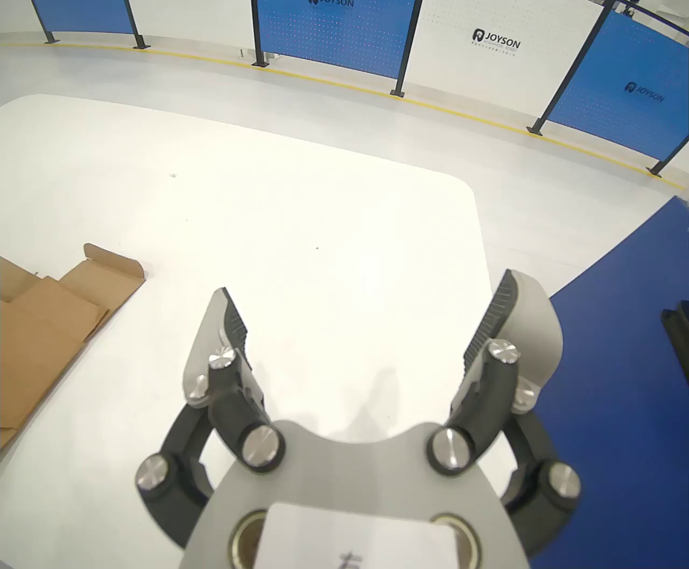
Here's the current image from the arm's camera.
Input: What depth does the camera see pixel (175, 102) at? (in inches) A rough figure will do. Number only.
Output: 79
Input: What depth does the camera see pixel (171, 296) at? (in inches) A rough figure will do. Number only.
Output: 10
Input: What depth does the camera see pixel (609, 104) at? (in inches) A rough figure will do. Number only.
Output: 86
Input: What depth does the camera see pixel (158, 317) at? (in inches) A rough figure will do. Number only.
Output: 10
Input: What depth does the camera see pixel (299, 261) at? (in inches) A rough figure will do. Number only.
Output: 12
Input: What depth does the camera see pixel (358, 382) at? (in inches) A rough figure will do. Number only.
Output: 9
